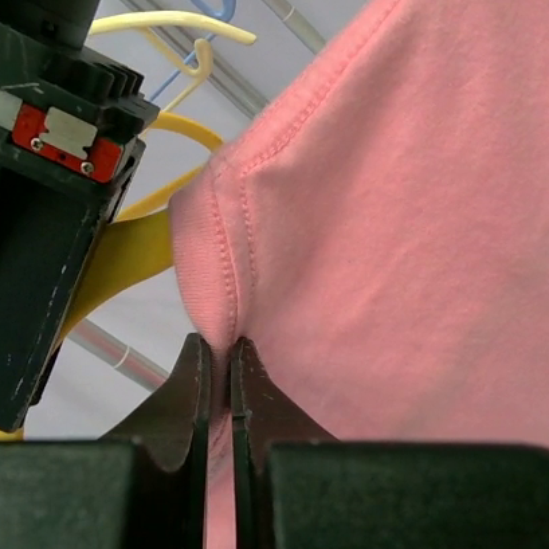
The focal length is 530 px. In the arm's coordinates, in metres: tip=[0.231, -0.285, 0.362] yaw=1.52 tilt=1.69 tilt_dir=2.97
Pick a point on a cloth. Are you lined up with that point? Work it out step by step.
Cloth: pixel (427, 232)
Going straight down, the gripper lands at: (227, 352)
Error right in the image ≈ 0.058 m
Error up in the image ≈ 0.025 m
Image right, in the arm's axes = (cos(yaw), sin(yaw)) = (cos(1.52), sin(1.52)) = (0.051, 0.999)
Image up, in the arm's axes = (-sin(yaw), cos(yaw)) = (-0.999, 0.051)
Move = error right × image right + error up × image up = 0.058 × (0.051, 0.999) + 0.025 × (-0.999, 0.051) = (-0.022, 0.059) m
New position = tip + move = (0.231, -0.285) + (-0.022, 0.059) = (0.209, -0.226) m
Length of the move = √((-0.022)² + 0.059²) = 0.063 m
Lined up (within 0.02 m)? 0.063 ≥ 0.02, so no
